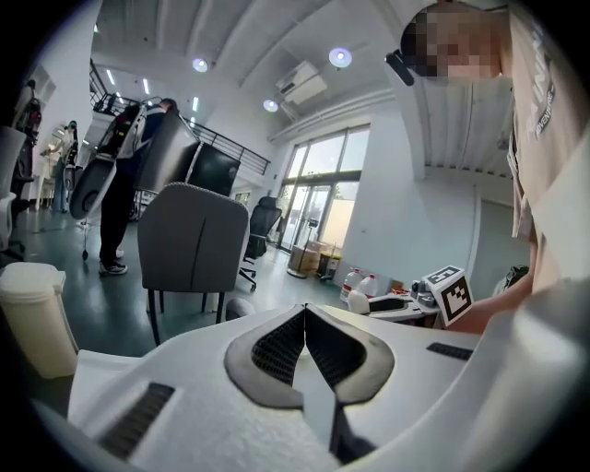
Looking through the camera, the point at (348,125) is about 3.57 m away.
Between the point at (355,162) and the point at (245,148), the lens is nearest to the point at (355,162).
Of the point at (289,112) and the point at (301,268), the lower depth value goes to the point at (301,268).
